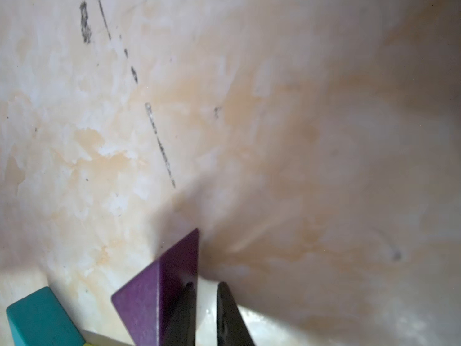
> Measuring sideways from the thin dark scratch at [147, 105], which edge of the frame, right or left, could a ruler reach only in the longest distance?
A: right
B: left
A
> If the thin dark scratch slid sideways at a constant speed, which way, left or right, would get it out of the photo sooner?
A: right
B: left
B
> Suppose a haze effect is added that grows stronger toward the bottom of the picture; which of the magenta block at [145, 301] or the thin dark scratch looks hazier?
A: the magenta block
B: the thin dark scratch
A
